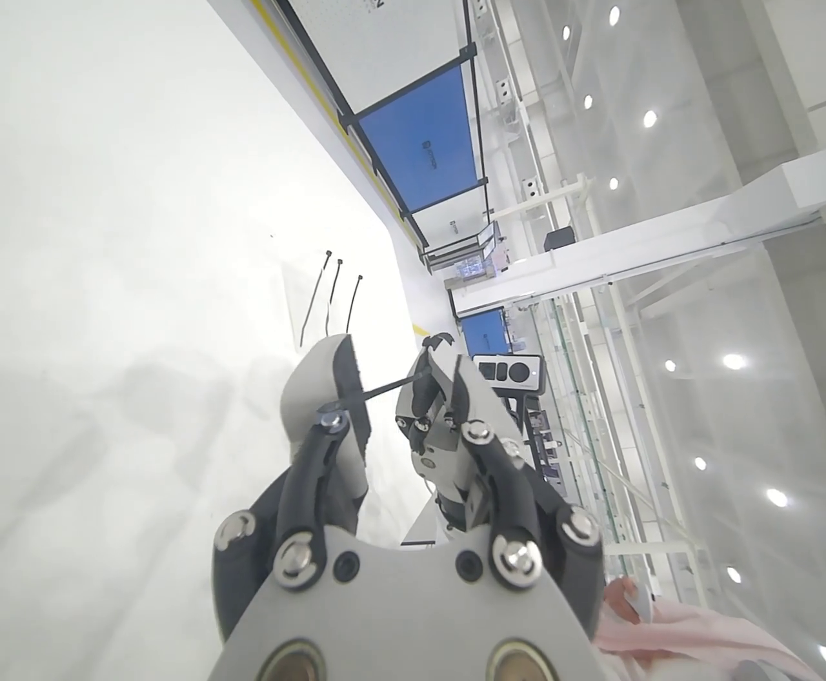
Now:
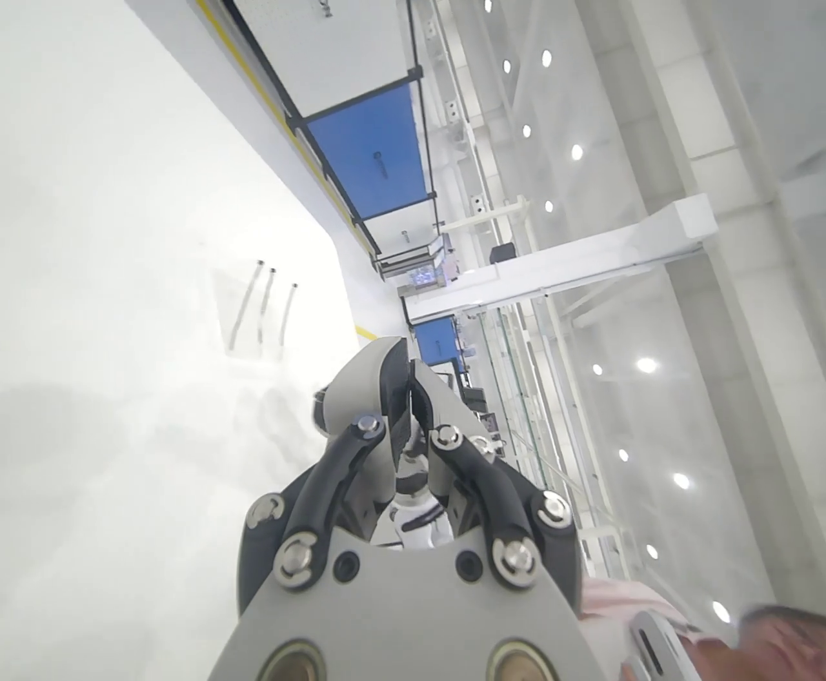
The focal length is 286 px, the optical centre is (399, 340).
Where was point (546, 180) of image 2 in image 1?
[611, 155]
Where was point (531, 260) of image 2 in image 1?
[592, 245]
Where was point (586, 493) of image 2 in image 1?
[654, 503]
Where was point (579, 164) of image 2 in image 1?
[652, 133]
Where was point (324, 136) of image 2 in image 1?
[374, 131]
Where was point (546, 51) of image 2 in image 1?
[614, 8]
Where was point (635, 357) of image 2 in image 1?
[719, 352]
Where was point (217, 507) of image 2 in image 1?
hidden
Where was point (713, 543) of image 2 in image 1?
[820, 573]
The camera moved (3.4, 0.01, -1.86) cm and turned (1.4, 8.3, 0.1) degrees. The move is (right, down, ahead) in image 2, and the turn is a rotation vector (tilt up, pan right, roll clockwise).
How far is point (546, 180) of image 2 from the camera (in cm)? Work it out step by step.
Match in image 1: (611, 155)
Lens distortion: small
With the camera's turn undone = (611, 155) rotated by (-1.4, -8.3, -0.1) degrees = (550, 180)
Parallax in x = 550 - 546 = 4 px, too small to triangulate
Depth by eye ≈ 388.5 cm
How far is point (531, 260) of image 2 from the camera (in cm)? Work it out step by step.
Match in image 1: (592, 245)
Lens distortion: small
With the camera's turn undone = (592, 245) rotated by (-1.4, -8.3, -0.1) degrees = (535, 260)
Parallax in x = 535 - 531 = 4 px, too small to triangulate
Depth by eye ≈ 305.7 cm
